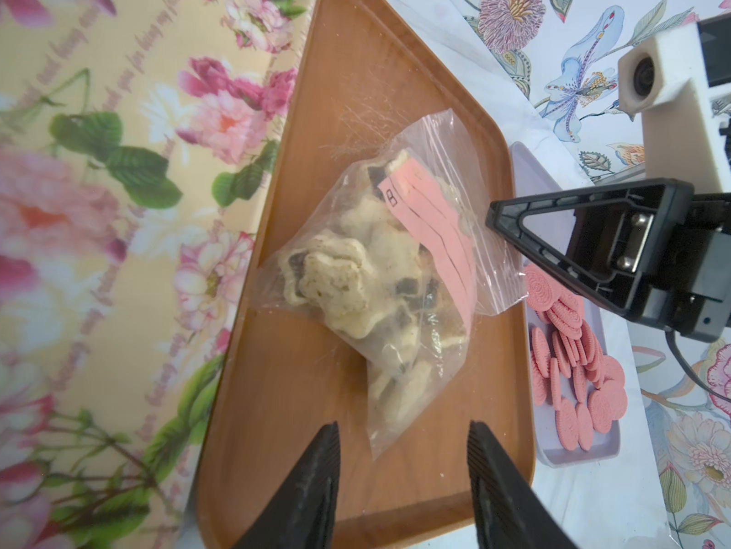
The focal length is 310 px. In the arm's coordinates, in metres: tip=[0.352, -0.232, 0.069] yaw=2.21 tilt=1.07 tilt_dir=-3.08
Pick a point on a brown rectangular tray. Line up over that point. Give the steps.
Brown rectangular tray: at (372, 78)
Spot straight below the gripper: (316, 427)
Error right in the picture: about 0.018 m
Error up in the picture: about 0.201 m
Picture right, in the arm's axes = (cos(yaw), sin(yaw)) = (cos(2.21), sin(2.21)) = (-0.597, 0.803)
Picture up, in the arm's axes = (-sin(yaw), cos(yaw)) = (-0.803, -0.597)
Move = error right * picture right + error up * picture up = 0.018 * (-0.597, 0.803) + 0.201 * (-0.803, -0.597) = (-0.172, -0.106) m
New position = tip + move = (0.352, -0.232) + (-0.172, -0.106) = (0.180, -0.338) m
Length of the move = sqrt((-0.172)^2 + (-0.106)^2) = 0.202 m
Lined up already (within 0.02 m)? 0.202 >= 0.02, so no
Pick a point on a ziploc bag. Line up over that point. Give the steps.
Ziploc bag: at (394, 264)
Spot straight below the gripper: (316, 427)
Error right in the picture: about 0.008 m
Error up in the picture: about 0.061 m
Picture right, in the arm's axes = (cos(yaw), sin(yaw)) = (cos(2.21), sin(2.21)) = (-0.597, 0.803)
Picture up, in the arm's axes = (-sin(yaw), cos(yaw)) = (-0.803, -0.597)
Move = error right * picture right + error up * picture up = 0.008 * (-0.597, 0.803) + 0.061 * (-0.803, -0.597) = (-0.054, -0.030) m
New position = tip + move = (0.352, -0.232) + (-0.054, -0.030) = (0.298, -0.262) m
Length of the move = sqrt((-0.054)^2 + (-0.030)^2) = 0.062 m
Lined up already (within 0.02 m)? 0.062 >= 0.02, so no
